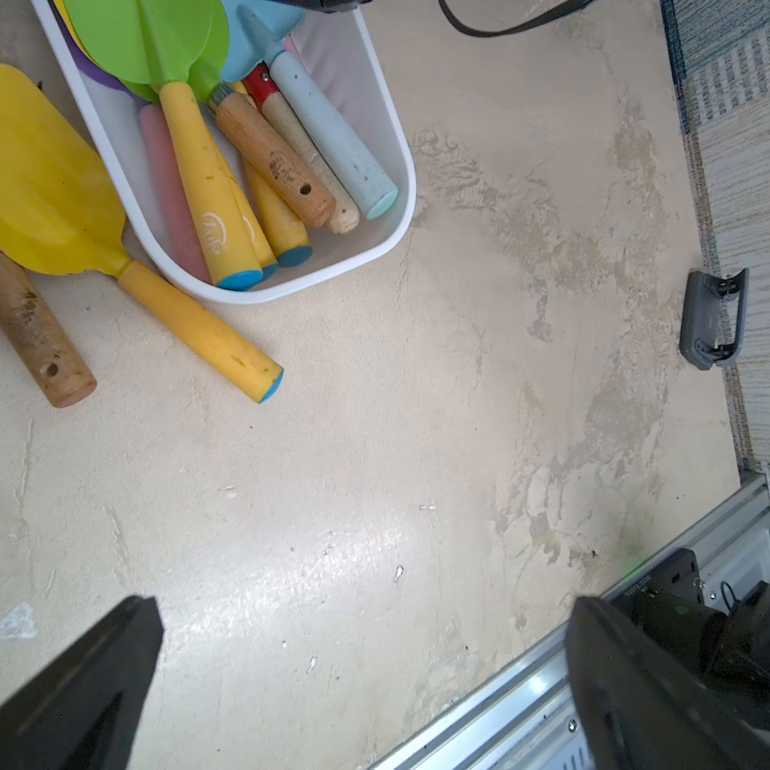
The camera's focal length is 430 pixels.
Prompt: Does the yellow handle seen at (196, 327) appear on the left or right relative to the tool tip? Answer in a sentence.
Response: Compared with the jaws, the yellow handle seen at (196, 327) is off to the left.

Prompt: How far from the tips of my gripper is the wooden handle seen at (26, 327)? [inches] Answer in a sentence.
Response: Right now, the wooden handle seen at (26, 327) is 8.0 inches from the gripper tips.

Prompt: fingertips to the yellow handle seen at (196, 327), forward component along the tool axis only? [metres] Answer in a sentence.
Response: The forward offset of the yellow handle seen at (196, 327) from the gripper's fingertips along the gripper's pointing direction is 0.163 metres.

